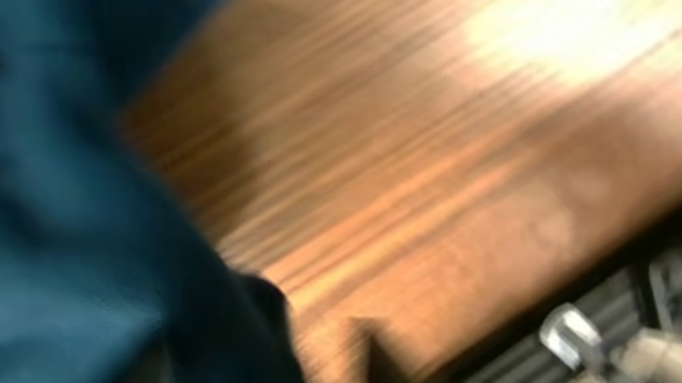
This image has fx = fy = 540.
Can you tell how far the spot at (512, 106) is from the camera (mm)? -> About 285 millimeters from the camera.
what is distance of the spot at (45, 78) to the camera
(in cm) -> About 17.7 centimeters from the camera.
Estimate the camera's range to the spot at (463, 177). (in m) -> Roughly 0.291 meters.
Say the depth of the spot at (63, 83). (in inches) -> Somewhere near 7.1 inches.
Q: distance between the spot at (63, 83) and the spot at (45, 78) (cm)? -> 0.6 centimeters or so.
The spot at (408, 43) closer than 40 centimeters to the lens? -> yes
